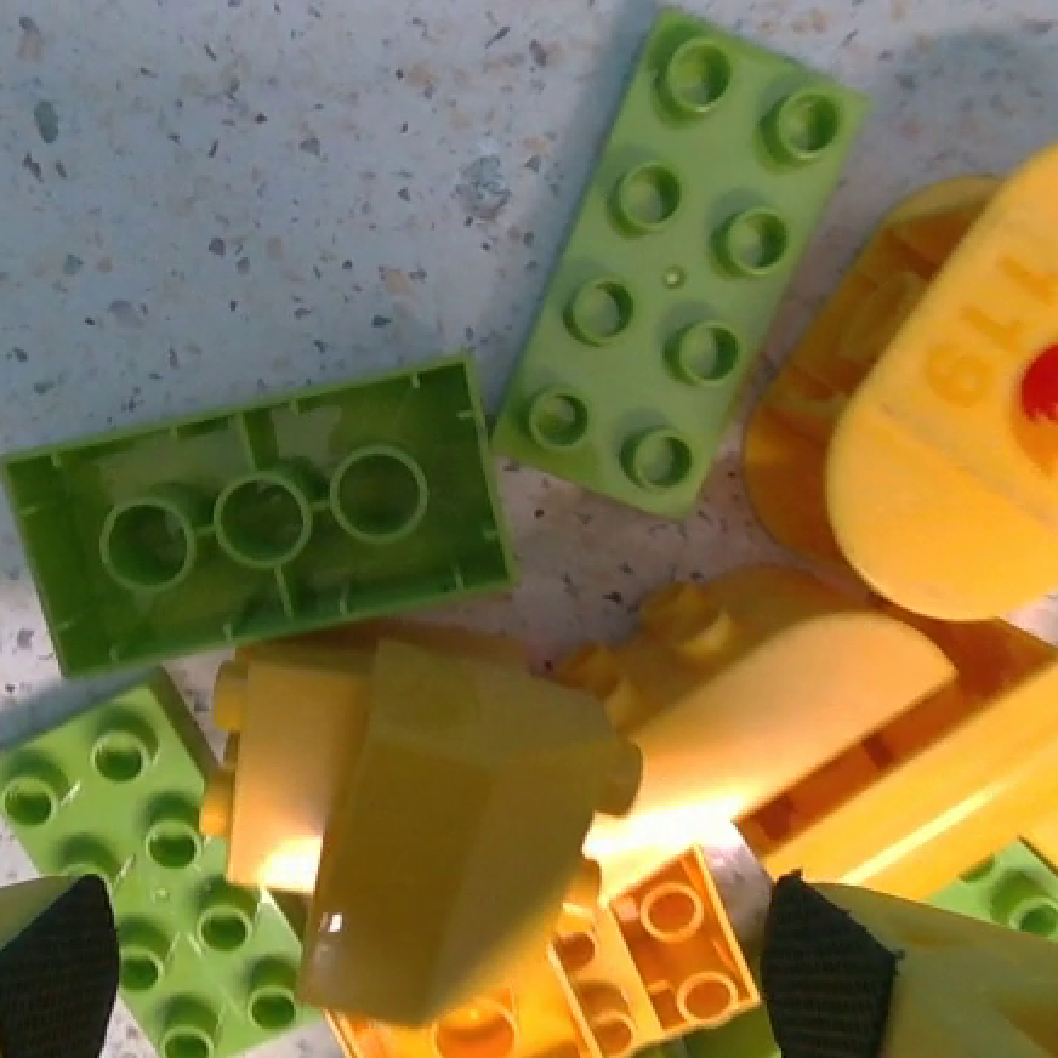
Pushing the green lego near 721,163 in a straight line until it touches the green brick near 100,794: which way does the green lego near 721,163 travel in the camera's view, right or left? left
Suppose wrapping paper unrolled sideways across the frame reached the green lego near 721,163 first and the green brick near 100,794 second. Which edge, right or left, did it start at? right
